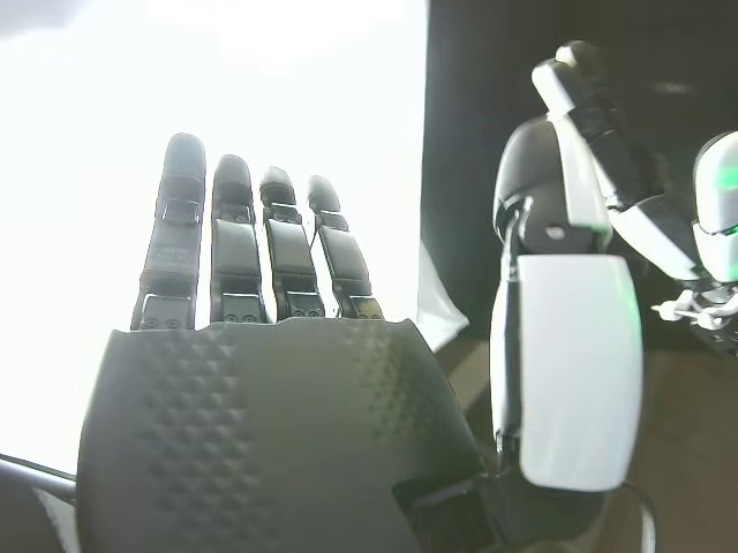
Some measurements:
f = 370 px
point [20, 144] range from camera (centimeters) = 23.4
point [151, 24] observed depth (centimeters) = 25.8
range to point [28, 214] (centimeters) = 25.1
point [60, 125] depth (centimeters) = 24.5
